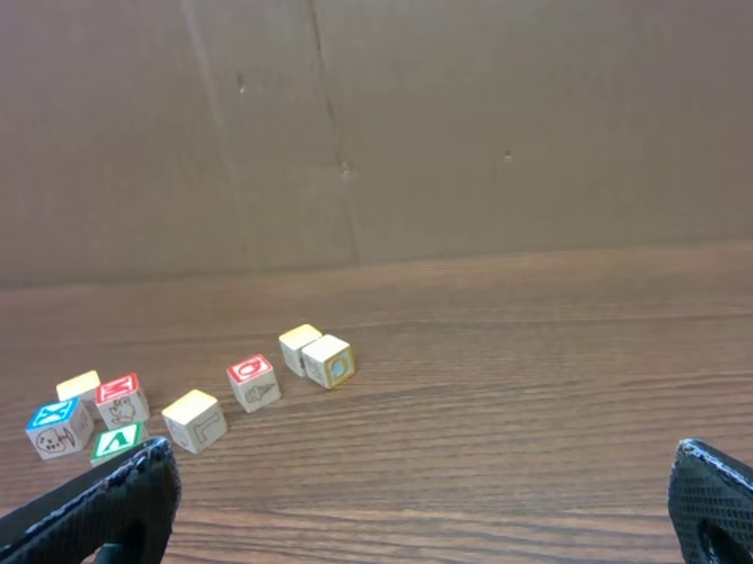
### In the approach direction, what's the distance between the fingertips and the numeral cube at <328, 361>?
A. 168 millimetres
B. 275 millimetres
B

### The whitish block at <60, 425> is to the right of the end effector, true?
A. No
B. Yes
A

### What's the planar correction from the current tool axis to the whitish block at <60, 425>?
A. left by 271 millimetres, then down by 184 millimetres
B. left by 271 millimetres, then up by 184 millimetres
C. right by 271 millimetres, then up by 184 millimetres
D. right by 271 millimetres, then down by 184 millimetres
A

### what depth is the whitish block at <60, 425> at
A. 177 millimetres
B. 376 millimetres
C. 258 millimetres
B

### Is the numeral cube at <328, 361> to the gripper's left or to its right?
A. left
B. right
A

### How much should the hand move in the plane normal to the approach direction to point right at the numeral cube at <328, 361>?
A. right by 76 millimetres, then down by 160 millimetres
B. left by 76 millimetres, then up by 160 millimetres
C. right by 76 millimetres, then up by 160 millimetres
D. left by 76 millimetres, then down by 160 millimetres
D

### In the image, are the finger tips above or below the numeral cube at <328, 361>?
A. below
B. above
A

